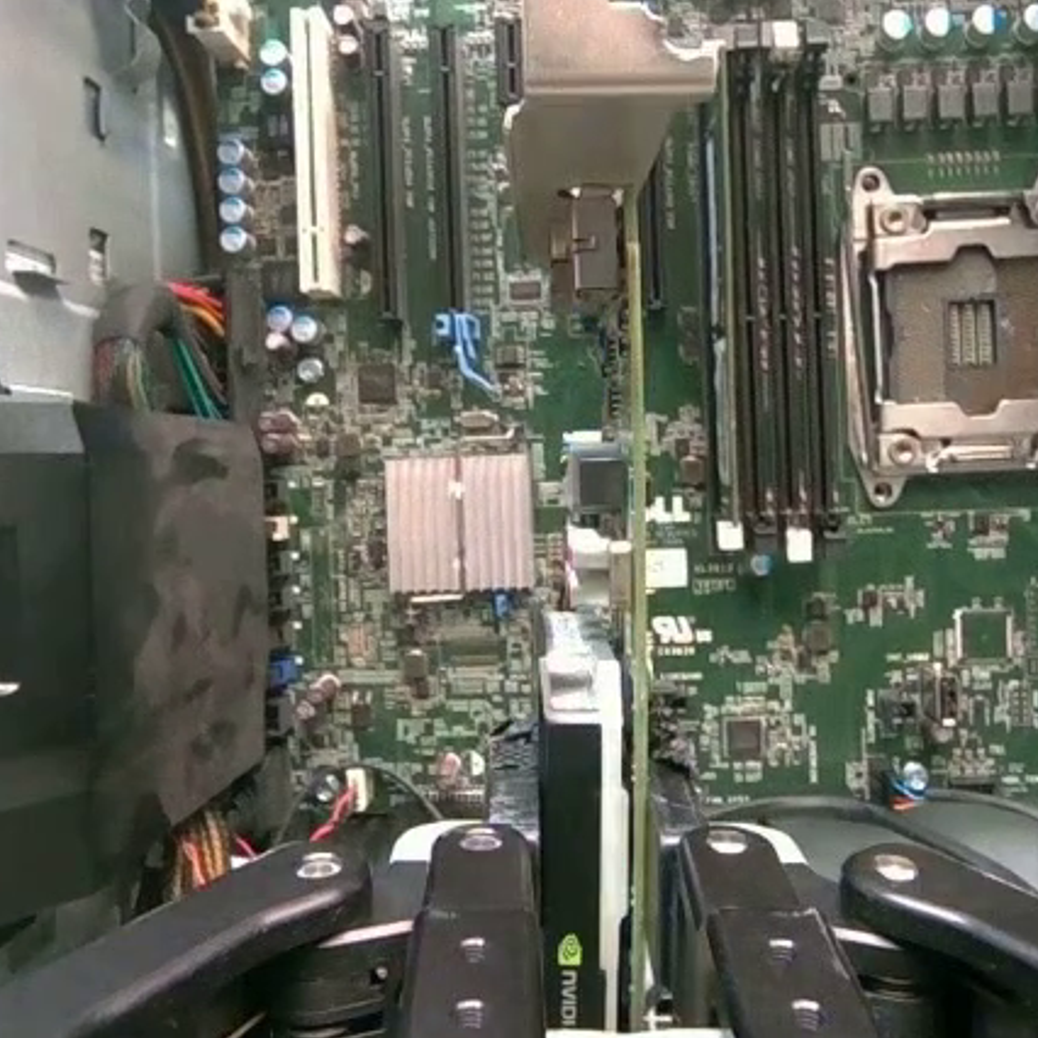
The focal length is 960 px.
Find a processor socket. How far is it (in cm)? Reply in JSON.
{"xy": [968, 315], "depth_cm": 28.8}
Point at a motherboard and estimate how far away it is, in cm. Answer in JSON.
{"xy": [919, 408], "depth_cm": 28.6}
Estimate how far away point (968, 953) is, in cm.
8.9
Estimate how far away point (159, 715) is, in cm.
21.6
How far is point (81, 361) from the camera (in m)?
0.23
